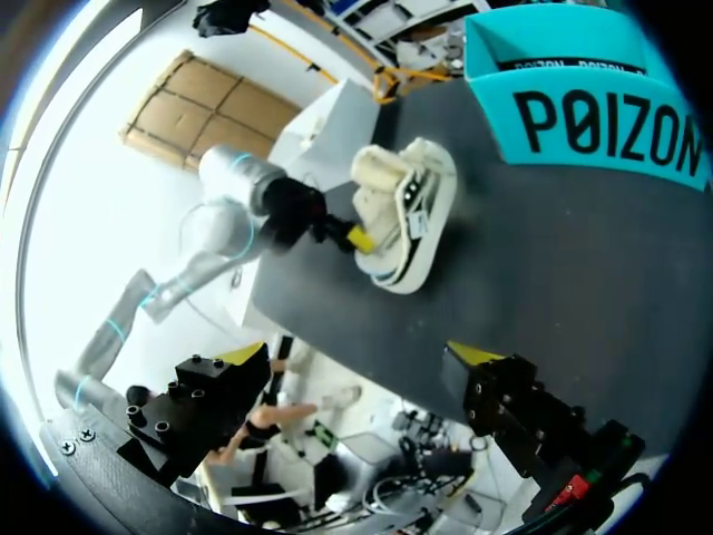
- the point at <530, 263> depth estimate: 0.22 meters
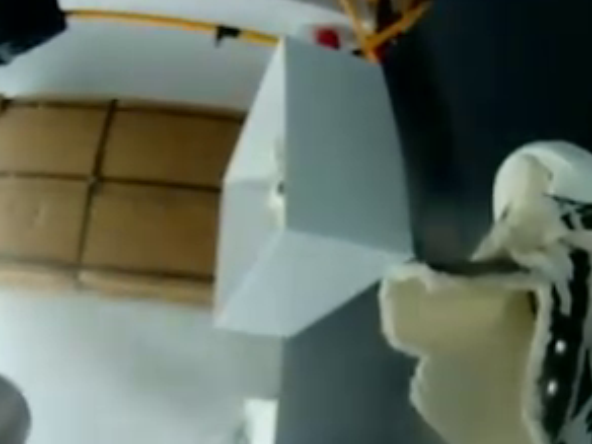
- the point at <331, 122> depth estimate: 0.47 meters
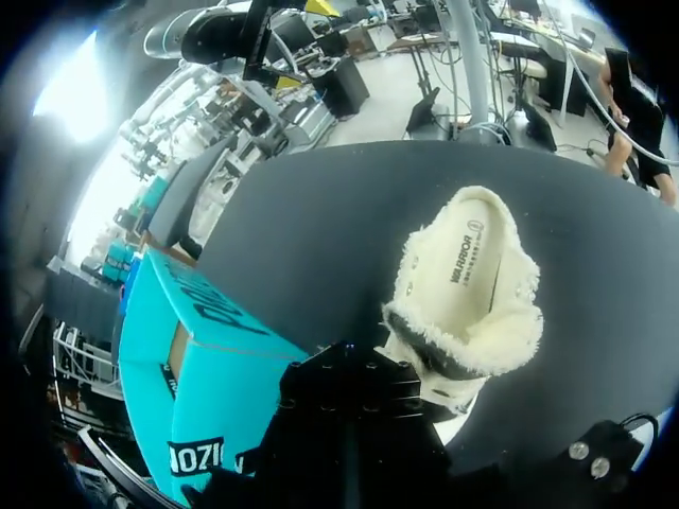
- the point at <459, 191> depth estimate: 0.20 meters
